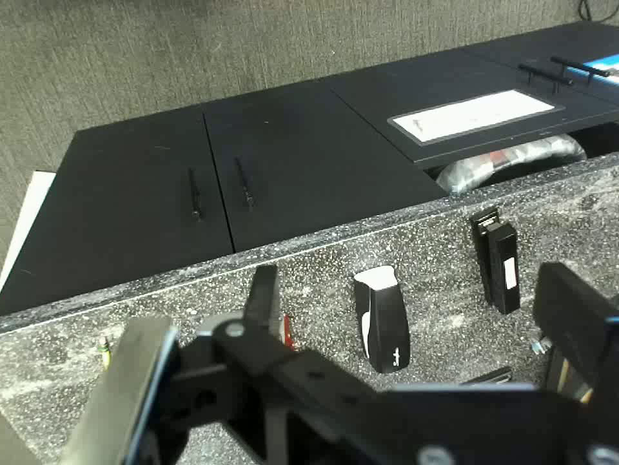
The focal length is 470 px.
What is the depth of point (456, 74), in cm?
109.1
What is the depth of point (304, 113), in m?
1.033
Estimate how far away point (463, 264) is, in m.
0.623
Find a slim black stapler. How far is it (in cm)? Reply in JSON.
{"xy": [502, 268], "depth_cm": 58.8}
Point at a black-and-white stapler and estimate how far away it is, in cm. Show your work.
Pixel: (386, 329)
Opposite edges: (358, 324), (406, 315)
Apparent size = sqrt((406 - 358)^2 + (324 - 315)^2) = 49 px
Real size: about 6.1 cm
Depth = focal length * real size / apparent size = 470 * 6.1 / 49 = 58.5 cm
